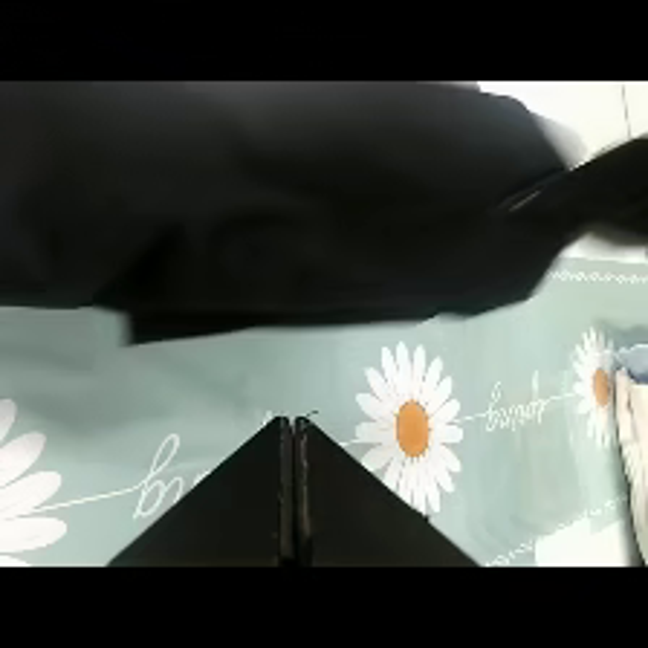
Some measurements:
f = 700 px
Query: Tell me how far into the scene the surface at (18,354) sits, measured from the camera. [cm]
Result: 29.5 cm
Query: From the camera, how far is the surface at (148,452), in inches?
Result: 13.1 in
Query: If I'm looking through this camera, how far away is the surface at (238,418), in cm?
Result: 37.1 cm
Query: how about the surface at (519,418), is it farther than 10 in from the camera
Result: Yes
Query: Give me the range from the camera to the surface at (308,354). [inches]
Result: 16.2 in
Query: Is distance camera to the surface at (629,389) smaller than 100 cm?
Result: Yes
